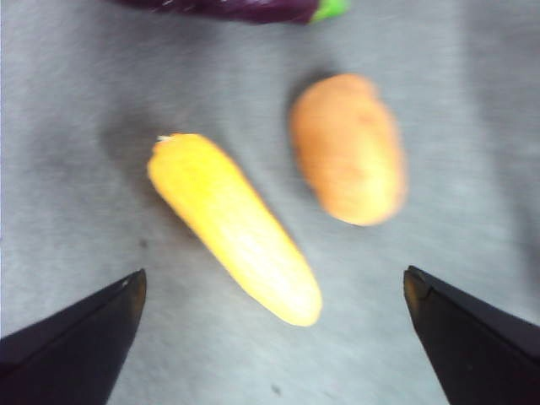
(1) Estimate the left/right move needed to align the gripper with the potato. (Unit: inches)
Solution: The arm's lateral step to align the jaws with the potato is 1.6 inches to the right.
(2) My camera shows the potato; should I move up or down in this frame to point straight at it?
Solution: To point right at the potato, the image-frame shift for the gripper is up.
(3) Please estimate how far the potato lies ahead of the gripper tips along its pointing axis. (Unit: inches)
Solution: For the fingertips to be even with the potato, the arm must advance 4.0 inches.
